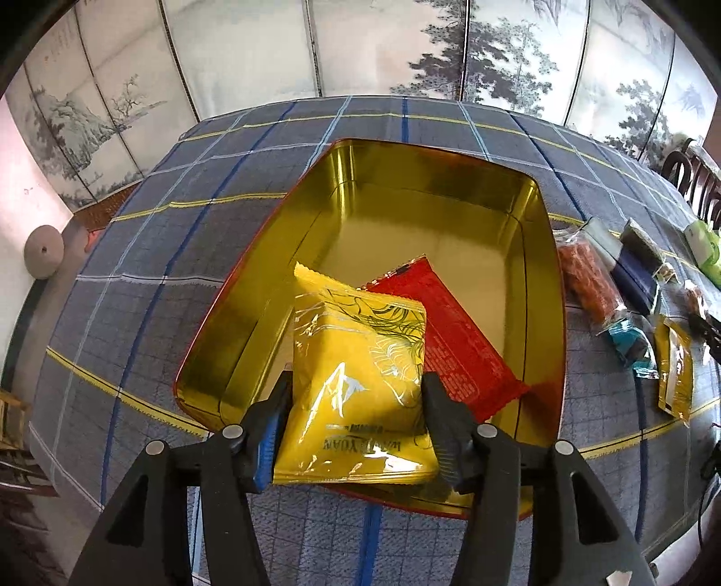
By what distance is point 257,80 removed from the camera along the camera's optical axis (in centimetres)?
69.2

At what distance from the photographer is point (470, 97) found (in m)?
0.699

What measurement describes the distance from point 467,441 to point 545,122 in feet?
2.018

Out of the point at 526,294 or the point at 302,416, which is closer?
the point at 302,416

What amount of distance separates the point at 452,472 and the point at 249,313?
14.1cm

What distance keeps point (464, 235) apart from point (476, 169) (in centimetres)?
5.9

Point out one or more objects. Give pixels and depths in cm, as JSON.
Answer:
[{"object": "gold-lined toffee tin", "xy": [536, 252], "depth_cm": 16.8}, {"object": "yellow packet", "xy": [355, 382], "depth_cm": 9.8}, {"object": "red packet", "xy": [454, 342], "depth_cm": 14.9}]

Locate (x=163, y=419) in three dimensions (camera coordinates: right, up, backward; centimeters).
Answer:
(-13.4, -7.7, -14.4)

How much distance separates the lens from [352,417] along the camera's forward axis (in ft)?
0.309

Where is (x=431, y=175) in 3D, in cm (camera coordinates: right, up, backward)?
(6.3, 11.4, -21.6)

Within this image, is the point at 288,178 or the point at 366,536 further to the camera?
the point at 288,178

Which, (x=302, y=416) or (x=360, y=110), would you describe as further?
(x=360, y=110)

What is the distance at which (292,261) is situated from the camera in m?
0.199

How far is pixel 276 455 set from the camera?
0.081 meters

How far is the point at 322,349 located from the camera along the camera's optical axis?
3.90 inches

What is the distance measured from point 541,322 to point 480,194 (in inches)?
5.15

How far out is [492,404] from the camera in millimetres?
129

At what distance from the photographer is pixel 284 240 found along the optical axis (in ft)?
0.591
